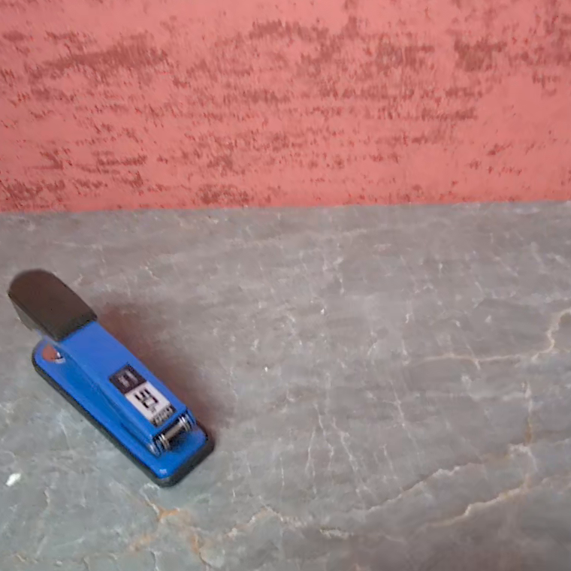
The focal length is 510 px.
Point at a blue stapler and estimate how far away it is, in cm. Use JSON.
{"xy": [82, 361], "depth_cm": 26.9}
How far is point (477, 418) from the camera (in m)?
0.281
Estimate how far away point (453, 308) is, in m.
0.348
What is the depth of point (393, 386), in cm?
30.3
